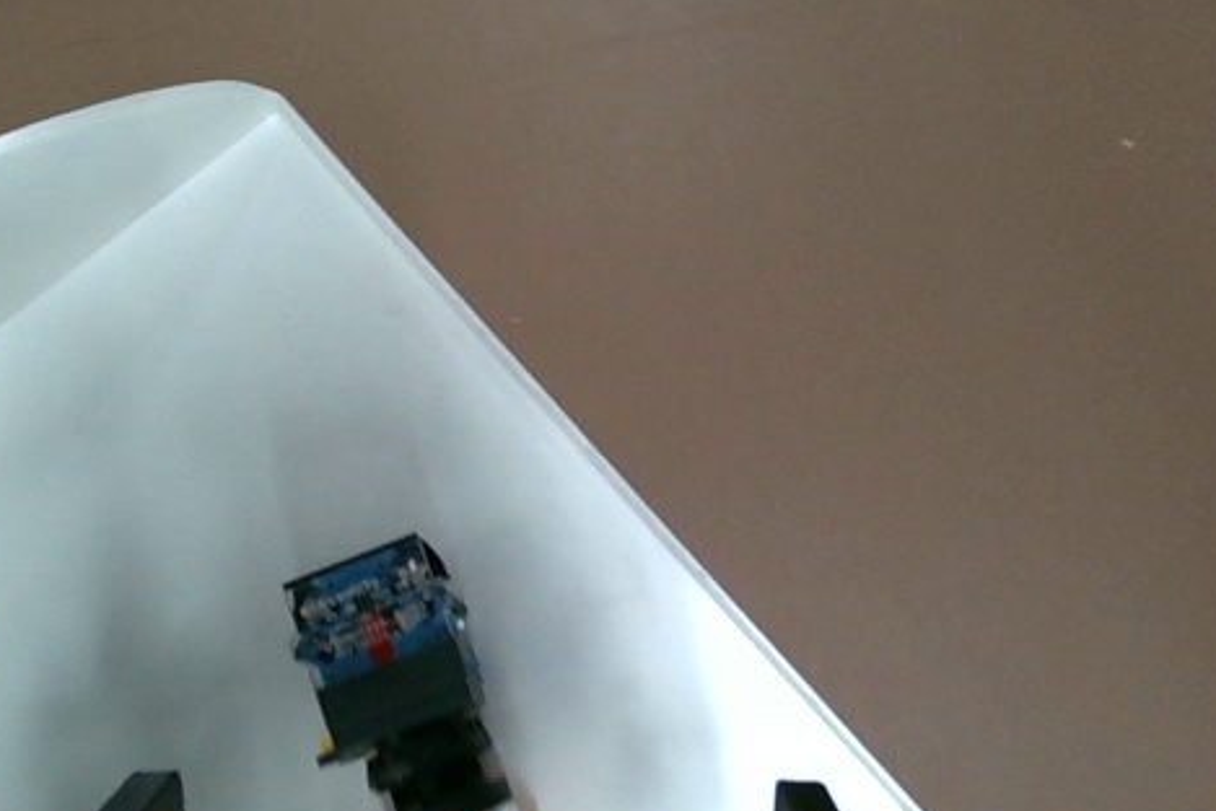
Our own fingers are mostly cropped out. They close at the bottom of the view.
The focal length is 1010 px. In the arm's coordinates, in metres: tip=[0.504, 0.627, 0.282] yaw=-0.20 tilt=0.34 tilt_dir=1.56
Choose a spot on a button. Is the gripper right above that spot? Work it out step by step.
Button: at (397, 713)
Spot straight below the gripper: (529, 757)
Gap right in the picture ≈ -0.026 m
Gap up in the picture ≈ 0.012 m
Picture right, in the arm's axes = (cos(yaw), sin(yaw)) = (cos(-0.20), sin(-0.20)) = (0.980, -0.199)
Picture up, in the arm's axes = (-sin(yaw), cos(yaw)) = (0.199, 0.980)
Move = gap right × picture right + gap up × picture up = -0.026 × (0.980, -0.199) + 0.012 × (0.199, 0.980) = (-0.023, 0.017) m
New position = tip + move = (0.504, 0.627) + (-0.023, 0.017) = (0.481, 0.644) m
Distance to move = √((-0.023)² + 0.017²) = 0.029 m
Lined up (within 0.02 m)? 0.029 ≥ 0.02, so no
